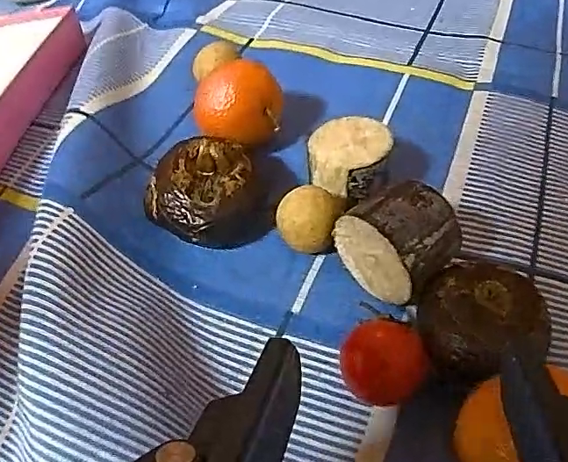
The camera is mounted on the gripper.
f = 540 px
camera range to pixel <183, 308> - 188 mm
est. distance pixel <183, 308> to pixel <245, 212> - 41 mm
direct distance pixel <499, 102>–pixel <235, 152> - 134 mm
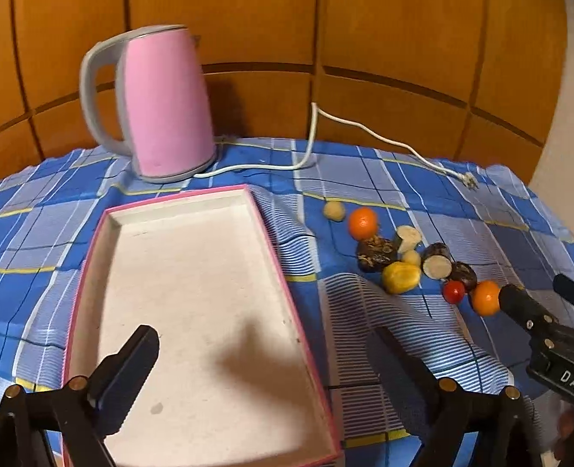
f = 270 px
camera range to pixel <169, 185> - 372 mm
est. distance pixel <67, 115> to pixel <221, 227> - 579 mm
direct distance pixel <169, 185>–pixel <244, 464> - 371 mm
